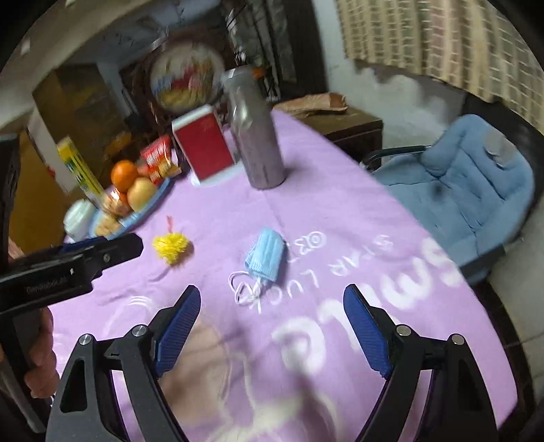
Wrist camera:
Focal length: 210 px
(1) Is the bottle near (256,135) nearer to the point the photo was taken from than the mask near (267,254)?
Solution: No.
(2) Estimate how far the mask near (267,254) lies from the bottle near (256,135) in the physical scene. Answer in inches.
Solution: 7.3
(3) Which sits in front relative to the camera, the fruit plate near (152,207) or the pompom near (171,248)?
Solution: pompom
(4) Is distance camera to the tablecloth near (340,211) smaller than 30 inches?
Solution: Yes.
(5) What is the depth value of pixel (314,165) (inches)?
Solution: 15.3
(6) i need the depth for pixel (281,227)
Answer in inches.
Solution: 12.1
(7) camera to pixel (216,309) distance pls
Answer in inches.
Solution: 9.5
